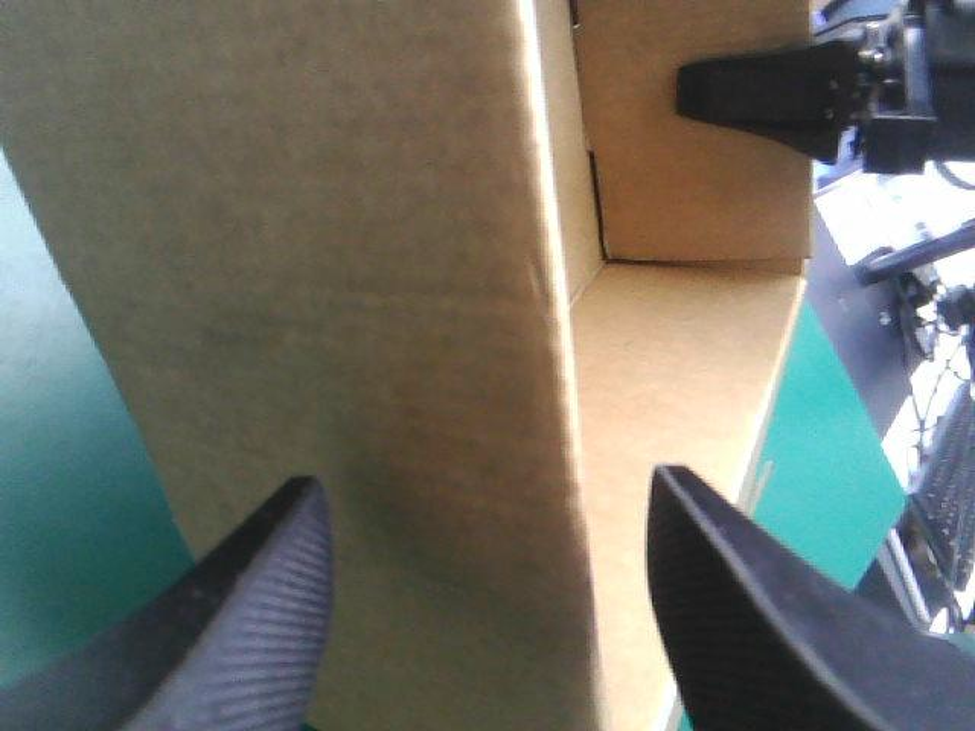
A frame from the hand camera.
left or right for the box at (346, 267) Left.
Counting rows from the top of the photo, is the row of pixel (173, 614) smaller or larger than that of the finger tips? Larger.
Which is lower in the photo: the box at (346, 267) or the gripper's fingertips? The gripper's fingertips.
